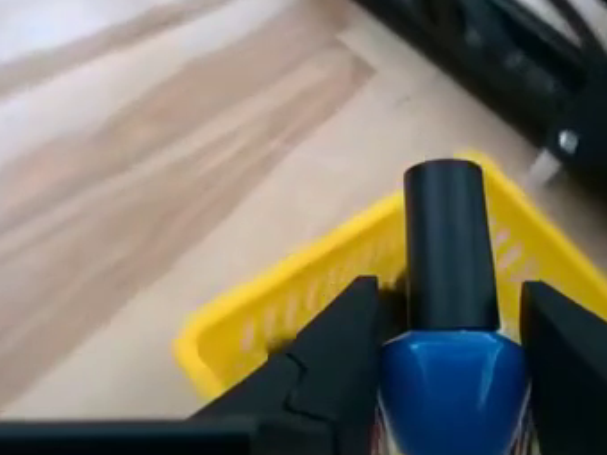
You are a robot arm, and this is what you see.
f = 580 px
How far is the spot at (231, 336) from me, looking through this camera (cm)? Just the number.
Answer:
13.7
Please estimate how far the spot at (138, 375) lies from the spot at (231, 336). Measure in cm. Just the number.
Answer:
5.7
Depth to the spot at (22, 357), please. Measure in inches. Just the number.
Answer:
7.0
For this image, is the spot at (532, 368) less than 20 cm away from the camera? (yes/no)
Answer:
Yes.
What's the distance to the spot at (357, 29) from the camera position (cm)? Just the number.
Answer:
29.4
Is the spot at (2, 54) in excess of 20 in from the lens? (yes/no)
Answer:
No.
